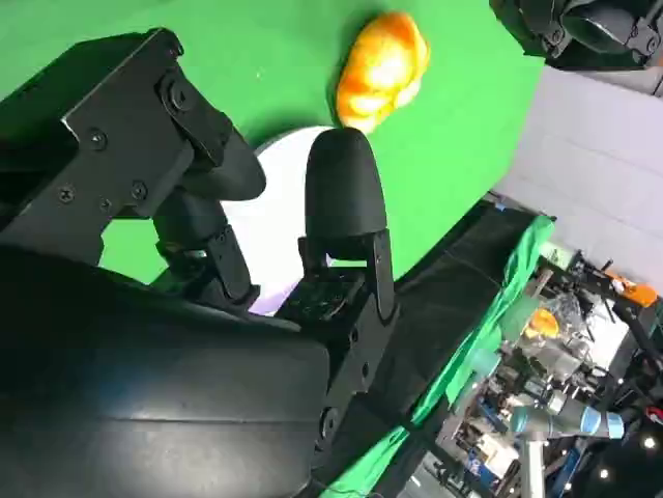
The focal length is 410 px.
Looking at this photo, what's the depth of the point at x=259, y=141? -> 12.9 inches
